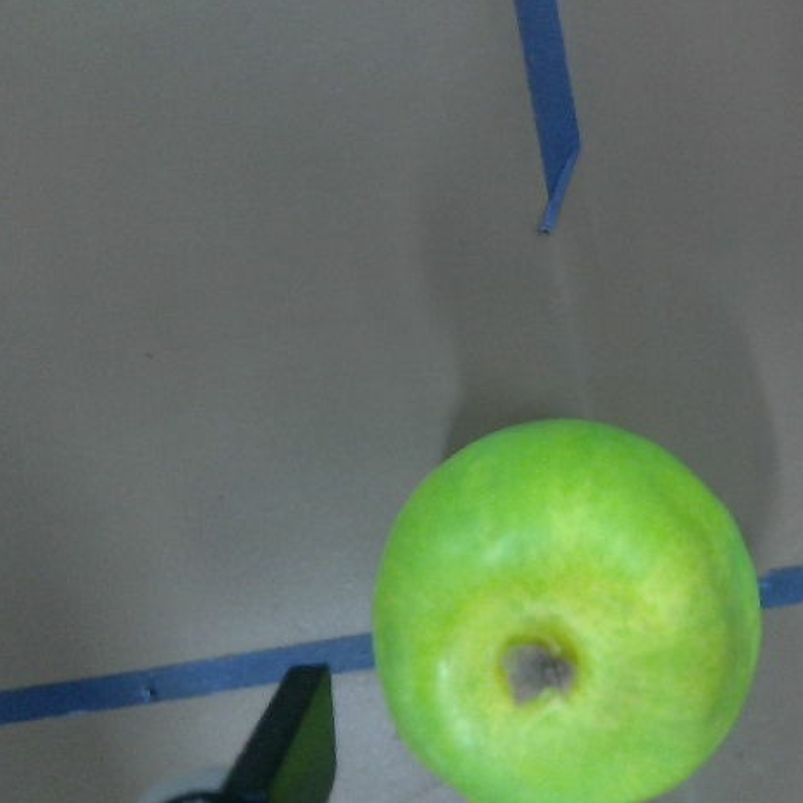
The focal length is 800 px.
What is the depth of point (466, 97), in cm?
19.4
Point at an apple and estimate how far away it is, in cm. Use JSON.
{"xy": [567, 605], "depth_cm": 14.2}
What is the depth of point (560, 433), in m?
0.163
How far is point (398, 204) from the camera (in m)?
0.198
